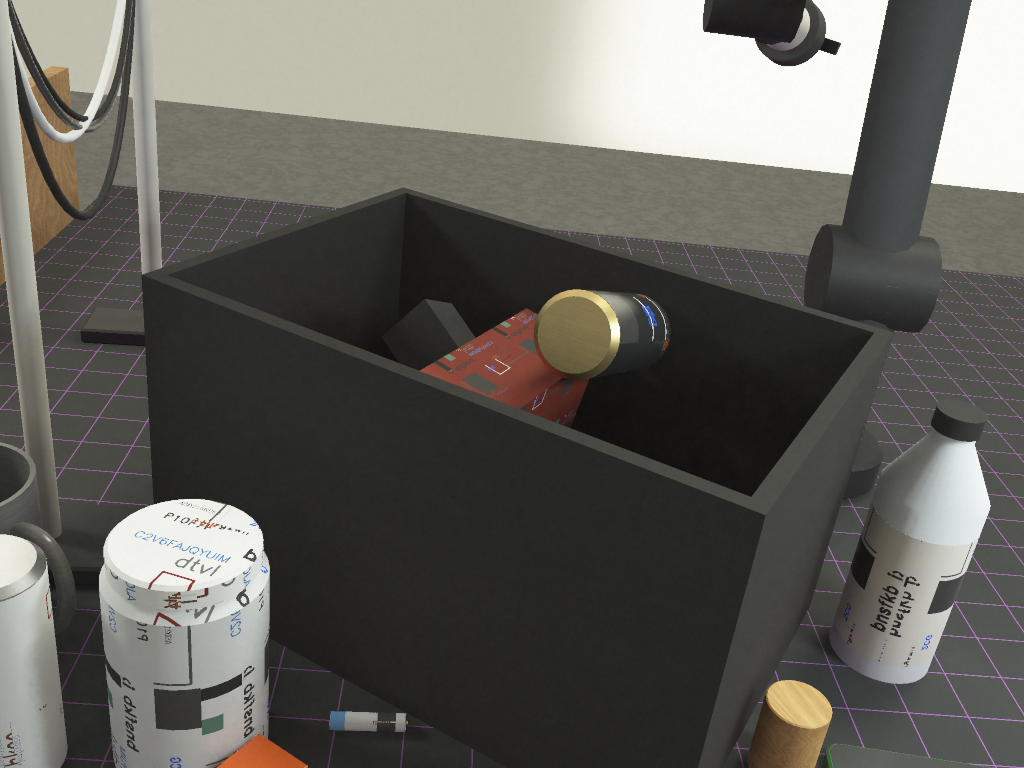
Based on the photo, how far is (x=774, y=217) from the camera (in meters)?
4.35

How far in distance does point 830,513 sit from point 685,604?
0.23m

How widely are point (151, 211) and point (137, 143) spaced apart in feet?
0.21

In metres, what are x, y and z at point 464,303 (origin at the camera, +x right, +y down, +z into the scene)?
(-0.037, -0.062, 0.812)

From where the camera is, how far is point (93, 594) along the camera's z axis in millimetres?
687

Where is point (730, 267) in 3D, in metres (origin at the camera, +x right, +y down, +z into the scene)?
(0.291, -0.155, 1.396)

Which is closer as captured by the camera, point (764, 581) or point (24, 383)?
point (764, 581)

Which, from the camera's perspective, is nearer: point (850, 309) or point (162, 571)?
point (162, 571)

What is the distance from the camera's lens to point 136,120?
925mm

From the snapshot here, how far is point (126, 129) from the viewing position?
442.7 centimetres

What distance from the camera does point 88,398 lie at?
35.74 inches

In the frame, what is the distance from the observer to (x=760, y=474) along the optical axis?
733 millimetres

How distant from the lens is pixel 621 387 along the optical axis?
0.77m

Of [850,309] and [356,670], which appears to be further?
[850,309]

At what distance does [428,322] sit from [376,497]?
0.528ft

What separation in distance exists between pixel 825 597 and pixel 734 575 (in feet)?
1.10

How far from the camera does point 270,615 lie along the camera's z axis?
660 mm
